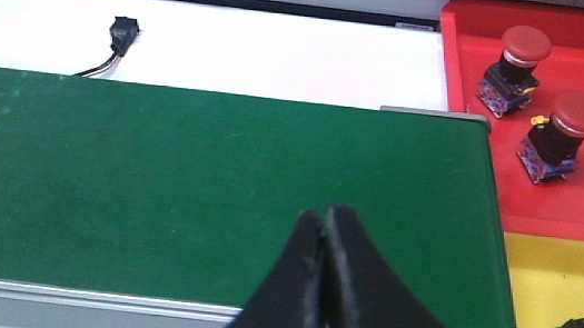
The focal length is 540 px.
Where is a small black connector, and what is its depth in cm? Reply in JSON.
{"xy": [125, 30], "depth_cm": 50.7}
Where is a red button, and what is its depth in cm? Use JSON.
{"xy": [527, 45], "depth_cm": 43.0}
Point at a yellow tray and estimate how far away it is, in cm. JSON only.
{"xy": [560, 275], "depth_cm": 38.4}
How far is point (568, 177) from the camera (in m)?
0.438
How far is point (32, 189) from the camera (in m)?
0.328
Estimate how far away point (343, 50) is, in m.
0.530
